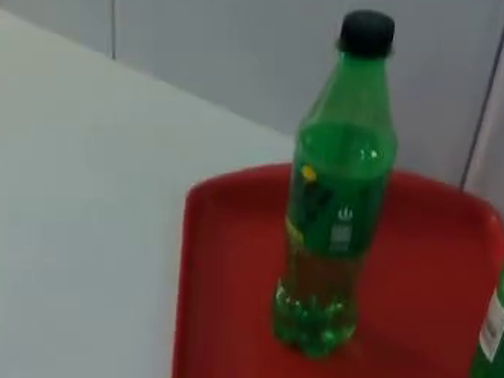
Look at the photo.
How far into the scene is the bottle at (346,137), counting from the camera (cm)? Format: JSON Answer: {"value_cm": 54.7}
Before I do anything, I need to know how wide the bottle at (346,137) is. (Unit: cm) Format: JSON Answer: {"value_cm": 5.5}
